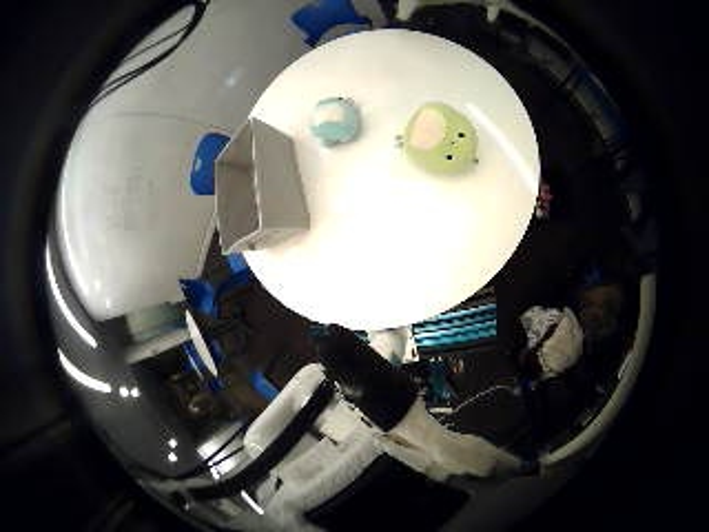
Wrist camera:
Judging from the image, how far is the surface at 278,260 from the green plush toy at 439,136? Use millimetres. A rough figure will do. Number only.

547

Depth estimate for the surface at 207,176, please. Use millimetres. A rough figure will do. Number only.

784

